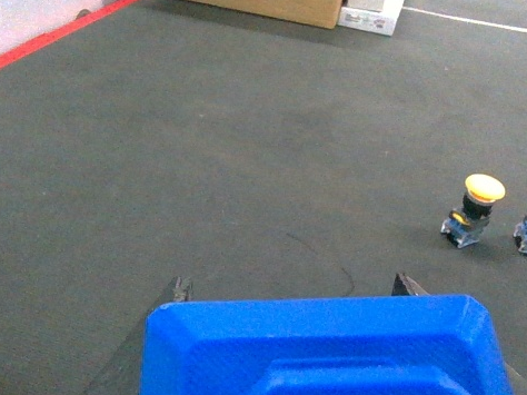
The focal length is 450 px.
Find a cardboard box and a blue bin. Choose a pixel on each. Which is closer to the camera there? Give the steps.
Cardboard box: pixel (363, 19), depth: about 110.2 cm
Blue bin: pixel (380, 374), depth: about 5.6 cm
Compare the depths: 5.6 < 110.2
Answer: blue bin
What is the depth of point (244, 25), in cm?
105.4
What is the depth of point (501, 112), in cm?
81.5
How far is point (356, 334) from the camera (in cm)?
6.1
